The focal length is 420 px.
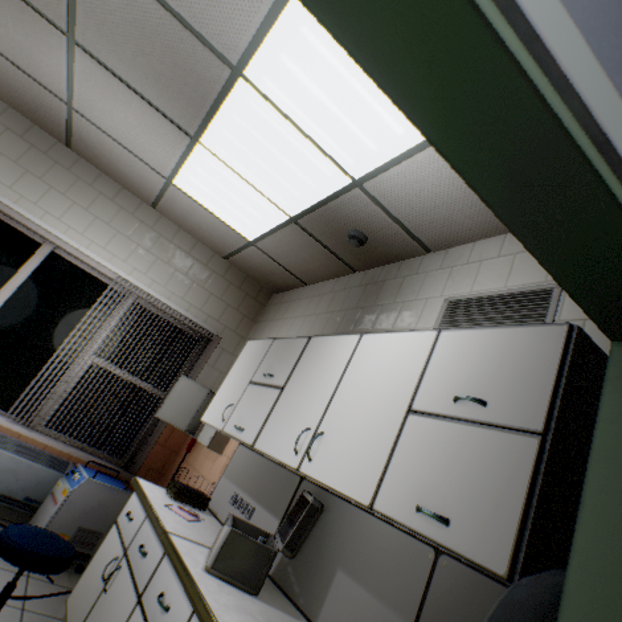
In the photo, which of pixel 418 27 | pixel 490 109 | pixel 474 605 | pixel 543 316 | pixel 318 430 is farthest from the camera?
pixel 318 430

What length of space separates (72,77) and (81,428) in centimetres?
340

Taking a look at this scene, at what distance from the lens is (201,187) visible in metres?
4.03

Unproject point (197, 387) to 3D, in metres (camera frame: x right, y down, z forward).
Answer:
(-1.24, 0.83, 4.96)

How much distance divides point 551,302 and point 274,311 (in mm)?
3698

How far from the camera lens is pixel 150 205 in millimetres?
5077

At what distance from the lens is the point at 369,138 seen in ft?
7.96

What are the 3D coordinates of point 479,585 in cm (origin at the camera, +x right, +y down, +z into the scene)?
(62, 100, 156)

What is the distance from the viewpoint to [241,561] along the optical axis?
2128 millimetres

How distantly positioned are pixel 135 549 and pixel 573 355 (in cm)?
273

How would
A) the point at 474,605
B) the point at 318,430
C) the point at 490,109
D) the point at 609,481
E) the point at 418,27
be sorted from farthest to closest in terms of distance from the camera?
the point at 318,430
the point at 474,605
the point at 609,481
the point at 490,109
the point at 418,27

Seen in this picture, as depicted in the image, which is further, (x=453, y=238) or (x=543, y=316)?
(x=453, y=238)

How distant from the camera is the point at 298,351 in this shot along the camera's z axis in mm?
2962

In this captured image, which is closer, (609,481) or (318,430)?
(609,481)

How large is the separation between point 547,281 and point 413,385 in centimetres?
95

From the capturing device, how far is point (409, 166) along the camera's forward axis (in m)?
2.46

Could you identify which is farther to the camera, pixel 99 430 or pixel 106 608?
pixel 99 430

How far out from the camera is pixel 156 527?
2.57 metres

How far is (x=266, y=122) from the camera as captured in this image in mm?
2764

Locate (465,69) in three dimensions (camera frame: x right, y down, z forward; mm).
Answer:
(215, -337, 550)

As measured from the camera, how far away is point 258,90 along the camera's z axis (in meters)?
2.56

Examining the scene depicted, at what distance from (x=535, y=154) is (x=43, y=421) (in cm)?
520

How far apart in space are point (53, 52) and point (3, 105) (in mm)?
1740
